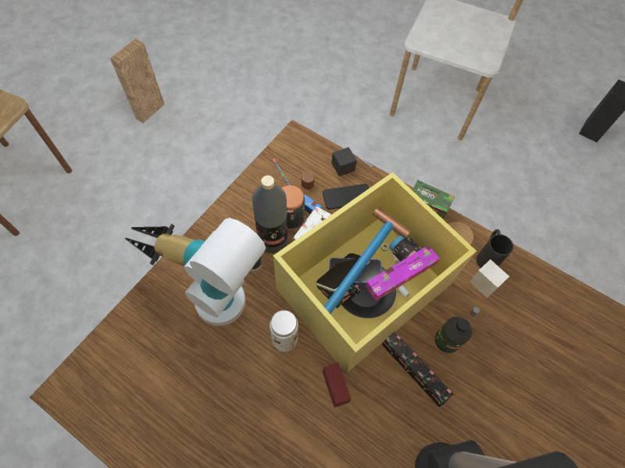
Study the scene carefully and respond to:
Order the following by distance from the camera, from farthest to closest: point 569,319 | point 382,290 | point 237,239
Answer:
1. point 569,319
2. point 382,290
3. point 237,239

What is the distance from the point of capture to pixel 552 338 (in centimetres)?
130.0

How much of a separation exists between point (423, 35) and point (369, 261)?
4.507 ft

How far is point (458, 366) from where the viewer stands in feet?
4.118

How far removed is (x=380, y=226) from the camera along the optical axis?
144.4 cm

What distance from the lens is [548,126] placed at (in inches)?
100.58

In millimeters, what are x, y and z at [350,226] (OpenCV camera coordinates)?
(106, -21, 1332)

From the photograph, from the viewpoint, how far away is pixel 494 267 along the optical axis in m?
1.306

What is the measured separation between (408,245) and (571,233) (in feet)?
4.405

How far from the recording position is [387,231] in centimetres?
127.4

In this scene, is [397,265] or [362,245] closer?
[397,265]

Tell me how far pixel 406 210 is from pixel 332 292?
0.998ft

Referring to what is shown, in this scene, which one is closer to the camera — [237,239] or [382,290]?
[237,239]

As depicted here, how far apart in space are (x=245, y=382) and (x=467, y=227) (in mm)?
795

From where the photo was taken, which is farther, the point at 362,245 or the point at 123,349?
the point at 362,245

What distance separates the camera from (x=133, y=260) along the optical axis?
210.7 centimetres

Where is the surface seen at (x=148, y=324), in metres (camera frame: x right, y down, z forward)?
(-0.441, 0.243, 1.282)

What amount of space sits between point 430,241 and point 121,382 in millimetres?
887

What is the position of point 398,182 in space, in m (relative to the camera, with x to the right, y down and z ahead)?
(0.229, -0.138, 1.261)

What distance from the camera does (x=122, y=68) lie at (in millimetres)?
2154

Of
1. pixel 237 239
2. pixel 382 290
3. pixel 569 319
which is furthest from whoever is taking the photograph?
pixel 569 319

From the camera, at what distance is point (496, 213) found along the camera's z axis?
2.286 meters

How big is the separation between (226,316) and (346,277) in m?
0.335
